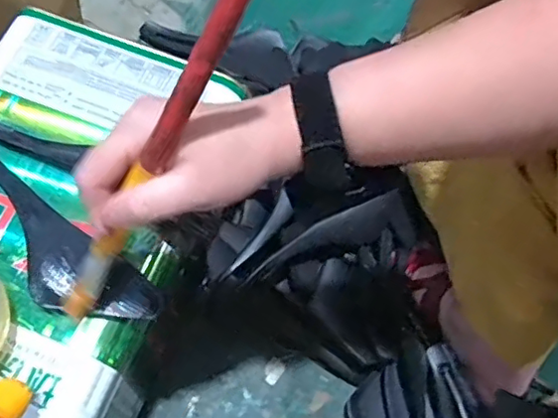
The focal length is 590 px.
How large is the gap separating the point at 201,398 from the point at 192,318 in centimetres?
8.8

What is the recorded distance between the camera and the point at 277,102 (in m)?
0.317

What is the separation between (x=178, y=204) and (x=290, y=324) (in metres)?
0.363

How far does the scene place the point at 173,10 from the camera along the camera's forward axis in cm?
83.3

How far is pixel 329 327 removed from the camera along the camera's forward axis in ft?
2.069

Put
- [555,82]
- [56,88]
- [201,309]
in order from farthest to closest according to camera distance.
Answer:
1. [201,309]
2. [56,88]
3. [555,82]

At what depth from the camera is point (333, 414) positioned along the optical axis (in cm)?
63.6

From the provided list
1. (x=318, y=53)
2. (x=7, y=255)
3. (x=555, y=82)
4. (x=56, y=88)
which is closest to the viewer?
(x=555, y=82)

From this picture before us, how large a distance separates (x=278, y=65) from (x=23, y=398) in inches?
24.64

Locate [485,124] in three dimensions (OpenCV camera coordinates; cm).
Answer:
(10.1, -4.2, 31.0)

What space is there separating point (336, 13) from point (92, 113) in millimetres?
493

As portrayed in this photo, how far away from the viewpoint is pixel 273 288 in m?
0.630

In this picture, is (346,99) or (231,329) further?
(231,329)

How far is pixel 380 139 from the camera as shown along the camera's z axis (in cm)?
31.4

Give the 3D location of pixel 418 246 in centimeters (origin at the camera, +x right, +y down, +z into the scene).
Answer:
(15.5, 4.3, 68.8)

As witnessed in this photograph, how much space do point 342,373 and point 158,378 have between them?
19.9 cm

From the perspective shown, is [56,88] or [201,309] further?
[201,309]

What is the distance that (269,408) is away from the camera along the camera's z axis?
2.050ft

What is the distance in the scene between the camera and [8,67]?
1.602 feet

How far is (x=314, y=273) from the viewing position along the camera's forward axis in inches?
25.34

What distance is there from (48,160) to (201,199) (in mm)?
205

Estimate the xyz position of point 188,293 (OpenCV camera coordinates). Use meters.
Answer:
(-0.096, 0.089, 0.613)

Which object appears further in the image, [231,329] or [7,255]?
[231,329]
